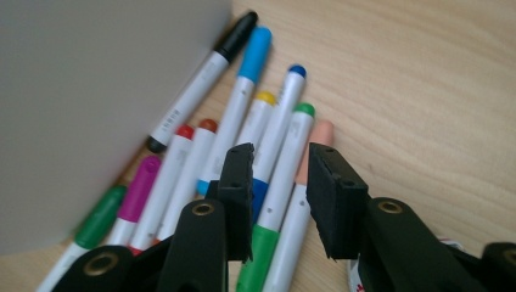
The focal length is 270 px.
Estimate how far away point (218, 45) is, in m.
0.20
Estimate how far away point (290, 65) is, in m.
0.21
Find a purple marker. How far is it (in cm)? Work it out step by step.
Location: (139, 191)
Edges: (126, 198), (144, 205)
Span in the image = √((144 - 126)² + (205 - 198)²) = 19 px
Physical span ≈ 1.3 cm
Depth = focal length · physical span / span in the image = 270 · 1.3 / 19 = 18.5 cm
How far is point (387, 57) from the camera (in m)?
0.20
